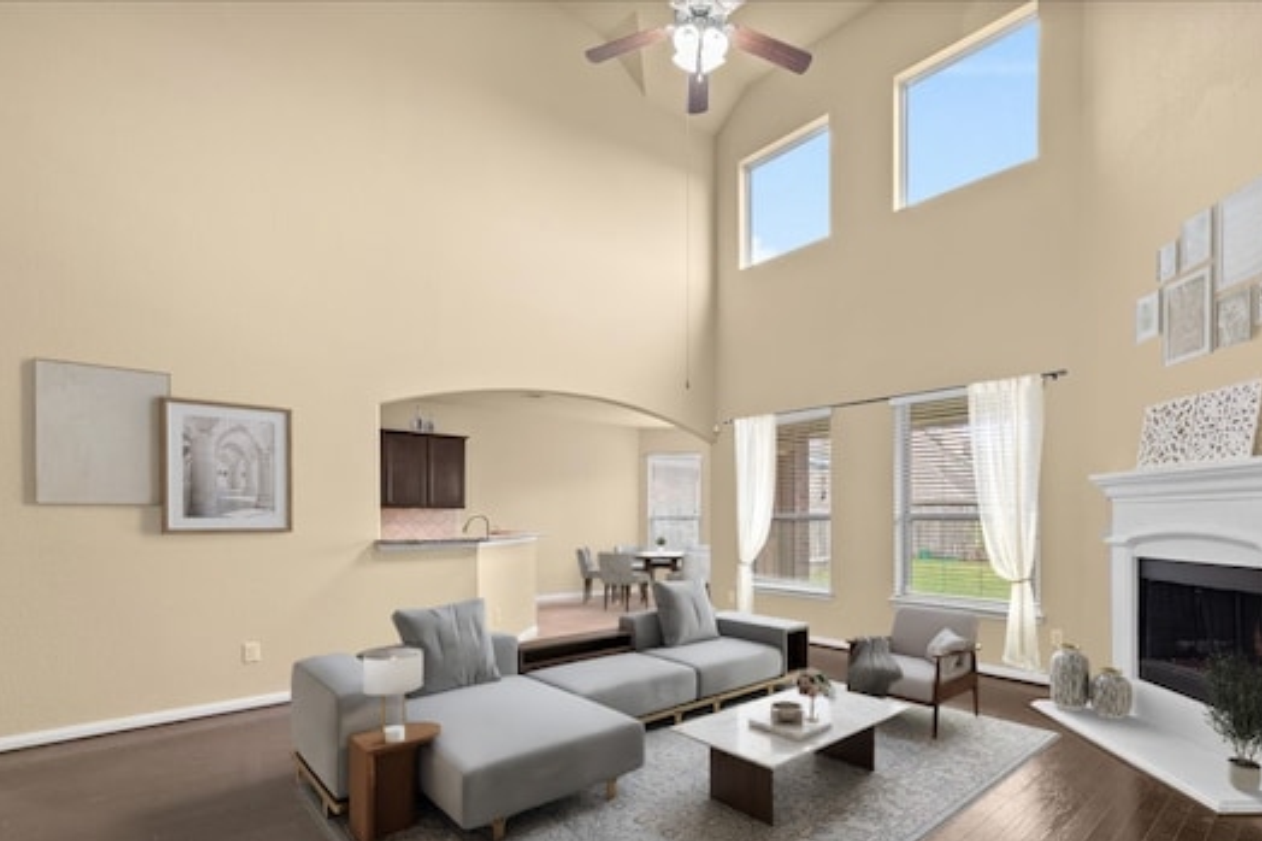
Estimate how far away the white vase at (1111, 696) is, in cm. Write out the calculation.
Opposite edges: (1111, 667), (1112, 719)
Actual size: about 32.7 cm
Size in pixels = sqrt((1112 - 1111)^2 + (719 - 667)^2) = 52 px
Focal length: about 650 px
Distance = focal length * actual size / size in pixels = 650 * 32.7 / 52 = 408.8 cm
